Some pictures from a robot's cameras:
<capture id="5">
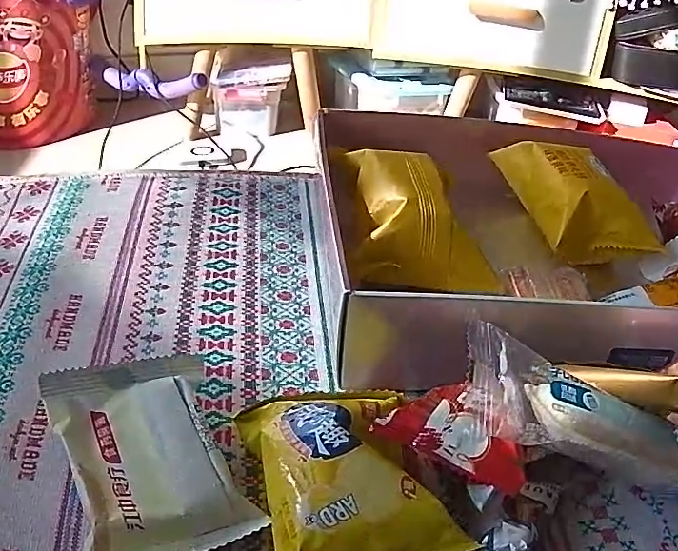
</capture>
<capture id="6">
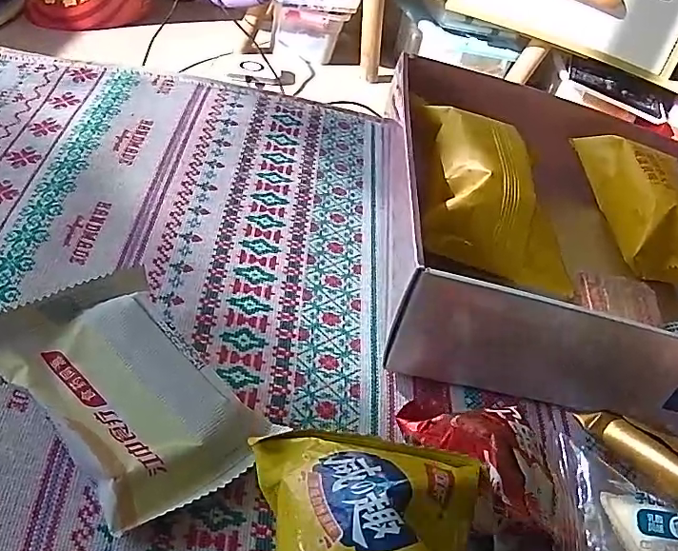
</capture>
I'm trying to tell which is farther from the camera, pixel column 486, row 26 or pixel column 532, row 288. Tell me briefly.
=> Pixel column 486, row 26 sits farther back.
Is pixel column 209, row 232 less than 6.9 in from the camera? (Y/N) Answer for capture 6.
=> N.
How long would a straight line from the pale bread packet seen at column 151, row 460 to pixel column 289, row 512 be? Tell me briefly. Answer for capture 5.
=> Around 2.2 in, point to point.
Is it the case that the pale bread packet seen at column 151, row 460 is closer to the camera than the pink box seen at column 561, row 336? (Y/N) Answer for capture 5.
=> Y.
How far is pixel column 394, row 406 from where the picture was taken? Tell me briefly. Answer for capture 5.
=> The depth is 9.5 in.
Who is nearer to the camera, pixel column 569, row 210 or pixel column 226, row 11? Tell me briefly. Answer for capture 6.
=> The closer one is pixel column 569, row 210.
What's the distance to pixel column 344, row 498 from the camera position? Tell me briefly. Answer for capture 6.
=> Pixel column 344, row 498 sits about 5.5 in away.
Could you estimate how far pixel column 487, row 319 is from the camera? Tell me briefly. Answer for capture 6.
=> Its depth is about 8.9 in.
